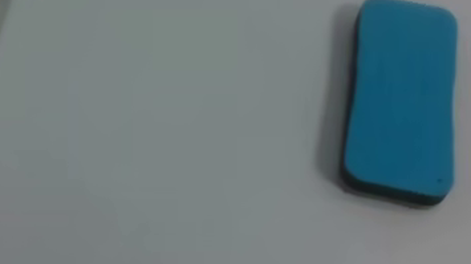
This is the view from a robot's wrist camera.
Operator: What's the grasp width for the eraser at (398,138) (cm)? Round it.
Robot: 5
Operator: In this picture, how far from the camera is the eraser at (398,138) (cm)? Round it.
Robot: 36
